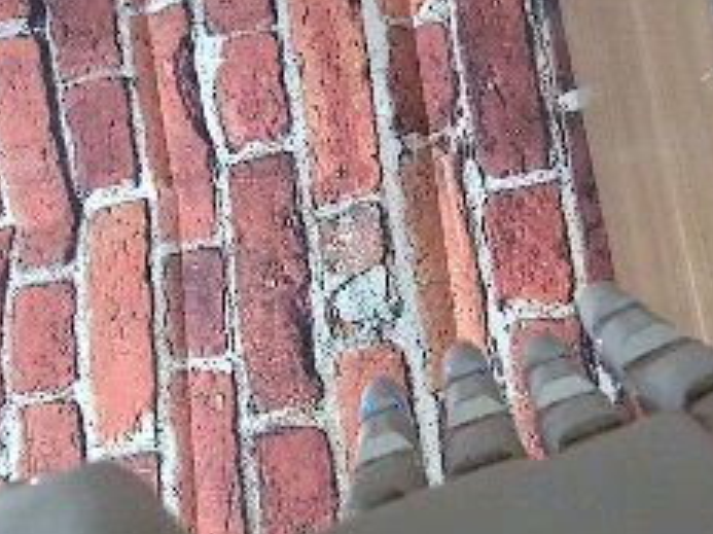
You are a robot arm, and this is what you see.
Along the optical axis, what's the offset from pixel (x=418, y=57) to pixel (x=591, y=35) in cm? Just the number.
-10.9
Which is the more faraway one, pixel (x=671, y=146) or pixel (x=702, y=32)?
pixel (x=671, y=146)
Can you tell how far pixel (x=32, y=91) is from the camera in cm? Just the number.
61.4
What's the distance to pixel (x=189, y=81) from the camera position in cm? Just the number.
59.0
